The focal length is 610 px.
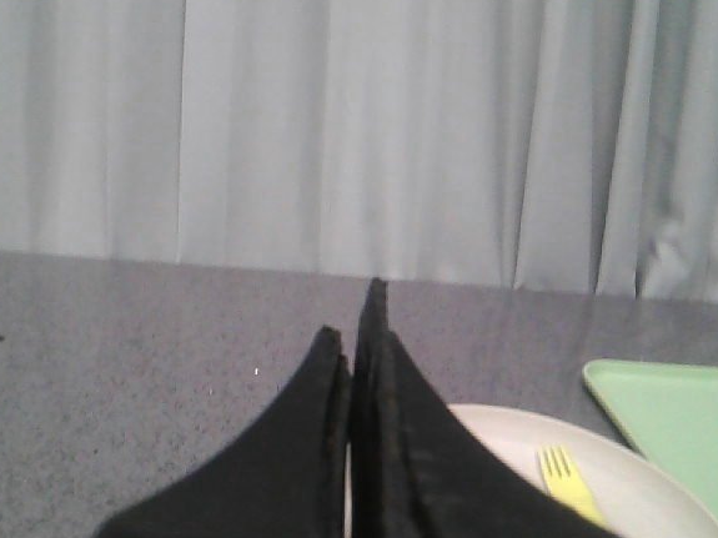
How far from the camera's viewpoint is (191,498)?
0.209 feet

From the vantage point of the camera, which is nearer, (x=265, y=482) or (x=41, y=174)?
(x=265, y=482)

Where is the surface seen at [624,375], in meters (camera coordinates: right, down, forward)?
(0.248, 0.098, 0.579)

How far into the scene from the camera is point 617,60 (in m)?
0.73

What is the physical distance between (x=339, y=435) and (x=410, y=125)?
2.254 ft

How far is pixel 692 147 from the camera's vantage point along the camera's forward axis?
75.5 cm

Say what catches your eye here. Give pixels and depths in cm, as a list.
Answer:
- plate (662, 501): 38.2 cm

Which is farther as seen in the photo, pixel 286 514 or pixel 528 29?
pixel 528 29

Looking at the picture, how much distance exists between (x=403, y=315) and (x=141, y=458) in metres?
0.34

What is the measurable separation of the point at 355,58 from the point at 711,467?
548 millimetres

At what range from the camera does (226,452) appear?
0.08 meters

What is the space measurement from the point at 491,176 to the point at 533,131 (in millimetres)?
74

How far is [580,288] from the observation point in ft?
2.67

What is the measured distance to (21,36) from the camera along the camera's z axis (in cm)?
70.9

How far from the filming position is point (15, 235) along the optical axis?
778mm

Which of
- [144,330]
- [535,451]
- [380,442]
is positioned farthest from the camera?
[144,330]

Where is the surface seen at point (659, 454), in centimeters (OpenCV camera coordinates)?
(22.1, 13.6, 46.1)

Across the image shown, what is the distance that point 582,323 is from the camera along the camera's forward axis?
70.8 centimetres
